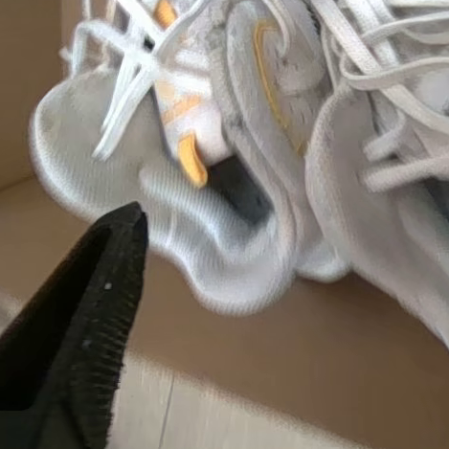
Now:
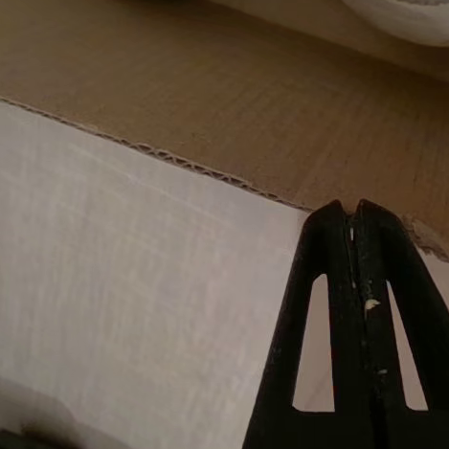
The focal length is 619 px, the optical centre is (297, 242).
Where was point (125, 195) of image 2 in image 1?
hidden
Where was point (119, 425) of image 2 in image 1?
out of view
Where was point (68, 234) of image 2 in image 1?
[252, 410]
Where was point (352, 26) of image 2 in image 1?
out of view
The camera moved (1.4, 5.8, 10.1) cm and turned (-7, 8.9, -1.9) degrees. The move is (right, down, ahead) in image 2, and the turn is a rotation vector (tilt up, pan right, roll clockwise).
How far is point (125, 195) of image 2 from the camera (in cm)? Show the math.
In image 1: hidden, so can't triangulate
Depth ≈ 25.6 cm
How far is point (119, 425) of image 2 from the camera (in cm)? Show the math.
In image 1: out of view, so can't triangulate
Depth ≈ 34.0 cm
